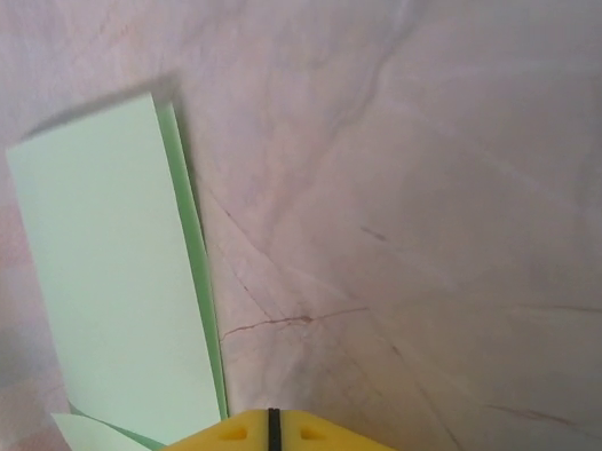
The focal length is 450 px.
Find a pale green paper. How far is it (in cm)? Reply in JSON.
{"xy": [96, 197], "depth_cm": 13.3}
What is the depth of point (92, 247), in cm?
14.1
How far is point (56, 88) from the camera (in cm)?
13.4
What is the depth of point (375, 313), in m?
0.079
